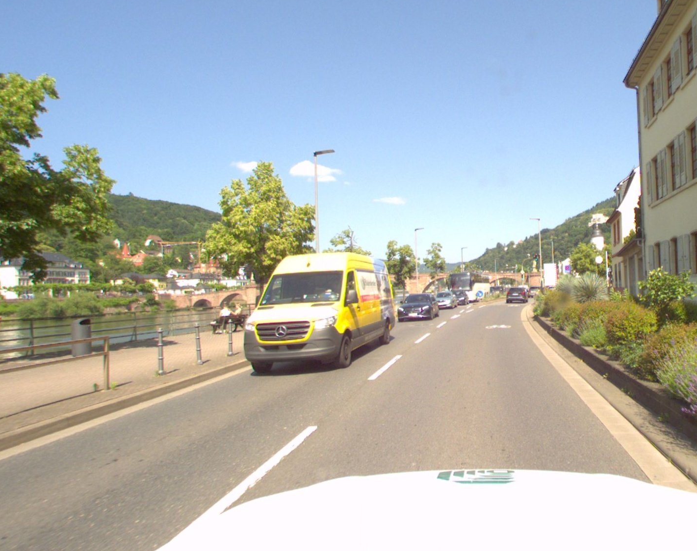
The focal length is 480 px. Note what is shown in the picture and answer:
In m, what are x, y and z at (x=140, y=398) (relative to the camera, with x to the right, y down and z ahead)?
(-3.13, 1.94, 8.56)

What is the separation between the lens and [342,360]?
10.4 meters

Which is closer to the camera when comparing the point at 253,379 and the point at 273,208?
the point at 253,379

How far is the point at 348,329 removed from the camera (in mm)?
10586

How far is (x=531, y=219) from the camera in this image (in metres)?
37.6

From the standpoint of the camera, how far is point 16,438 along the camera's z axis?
6510 millimetres

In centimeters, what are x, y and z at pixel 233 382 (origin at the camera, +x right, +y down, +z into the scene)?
(-207, 206, 1001)

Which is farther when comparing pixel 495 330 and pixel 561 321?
pixel 495 330

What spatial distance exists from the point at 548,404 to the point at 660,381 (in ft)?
5.04

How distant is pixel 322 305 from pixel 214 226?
15.8 metres

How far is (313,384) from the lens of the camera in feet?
28.8

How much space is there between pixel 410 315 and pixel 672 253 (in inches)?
519

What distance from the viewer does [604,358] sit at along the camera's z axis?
6997 millimetres

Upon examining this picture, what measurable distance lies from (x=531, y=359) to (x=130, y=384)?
7.45m

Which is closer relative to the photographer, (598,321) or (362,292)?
(598,321)

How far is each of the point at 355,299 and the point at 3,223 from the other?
8474mm

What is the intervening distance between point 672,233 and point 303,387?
16.1 m

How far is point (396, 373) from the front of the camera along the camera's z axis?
892 cm

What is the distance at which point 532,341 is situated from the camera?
40.9 feet

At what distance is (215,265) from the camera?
25735 mm

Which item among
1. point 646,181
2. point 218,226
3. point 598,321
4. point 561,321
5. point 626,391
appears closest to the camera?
point 626,391

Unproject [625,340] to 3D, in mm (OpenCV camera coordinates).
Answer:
(4597, 1072, 7081)

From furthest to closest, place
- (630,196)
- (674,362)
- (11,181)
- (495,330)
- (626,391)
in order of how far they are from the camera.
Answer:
(630,196) → (495,330) → (11,181) → (626,391) → (674,362)
